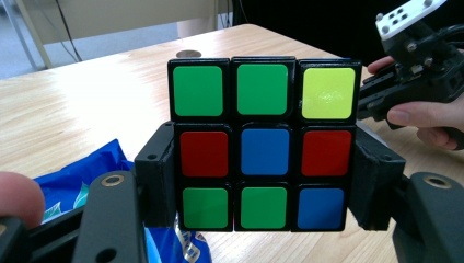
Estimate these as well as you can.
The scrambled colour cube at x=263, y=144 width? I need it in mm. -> 58mm
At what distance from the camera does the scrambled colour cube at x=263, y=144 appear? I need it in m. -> 0.08m
